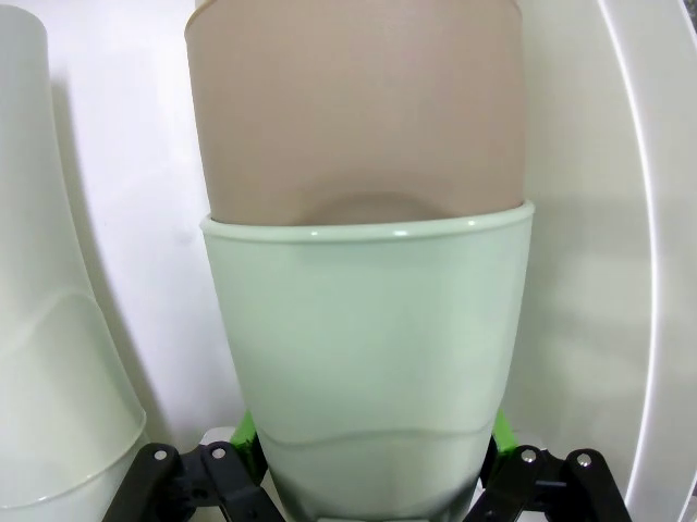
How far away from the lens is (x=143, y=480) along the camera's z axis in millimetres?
75

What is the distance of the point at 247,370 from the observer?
0.242 feet

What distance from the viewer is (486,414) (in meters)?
0.077

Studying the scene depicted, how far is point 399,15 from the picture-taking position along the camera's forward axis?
4.3cm

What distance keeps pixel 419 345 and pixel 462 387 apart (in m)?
0.015

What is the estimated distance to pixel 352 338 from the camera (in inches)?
2.36

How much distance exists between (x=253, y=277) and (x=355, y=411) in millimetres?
29

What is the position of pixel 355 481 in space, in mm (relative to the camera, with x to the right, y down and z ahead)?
(1, 44, 75)

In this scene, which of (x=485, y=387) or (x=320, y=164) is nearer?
(x=320, y=164)

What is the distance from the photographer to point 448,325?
6.1cm

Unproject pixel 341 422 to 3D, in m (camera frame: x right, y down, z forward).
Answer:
(-0.001, 0.027, 0.068)

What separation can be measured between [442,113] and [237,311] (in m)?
0.047

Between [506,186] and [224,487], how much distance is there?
8.6cm

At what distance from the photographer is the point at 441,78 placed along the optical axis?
0.047m

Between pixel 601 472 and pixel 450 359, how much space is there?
0.190 feet

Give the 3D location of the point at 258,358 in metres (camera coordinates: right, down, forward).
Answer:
(-0.016, 0.015, 0.069)

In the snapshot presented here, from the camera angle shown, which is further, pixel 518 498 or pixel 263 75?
pixel 518 498

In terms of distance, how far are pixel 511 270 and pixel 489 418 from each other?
3.7 cm

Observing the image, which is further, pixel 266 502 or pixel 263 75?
pixel 266 502

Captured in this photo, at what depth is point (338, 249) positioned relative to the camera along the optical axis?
0.177 feet

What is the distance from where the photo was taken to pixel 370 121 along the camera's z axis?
0.049 meters
